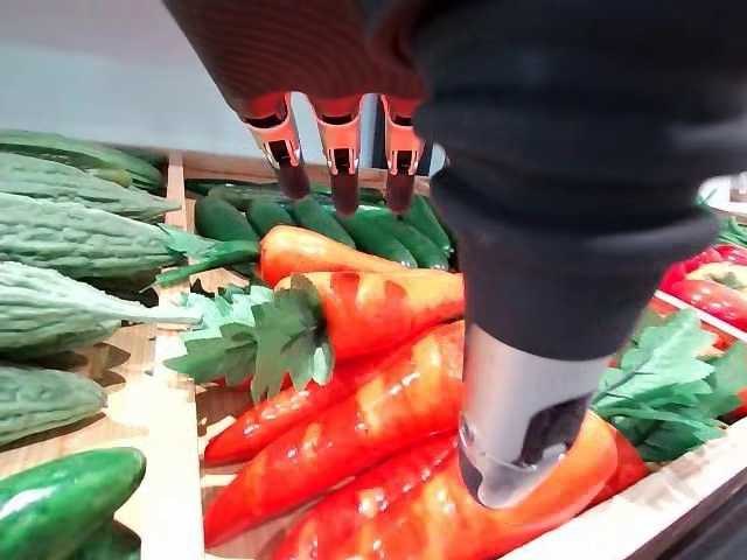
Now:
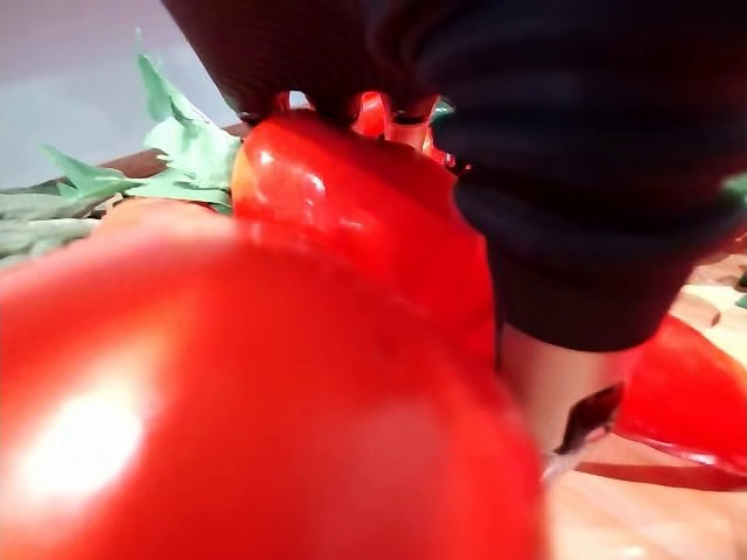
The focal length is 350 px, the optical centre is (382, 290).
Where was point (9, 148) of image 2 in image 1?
[128, 100]
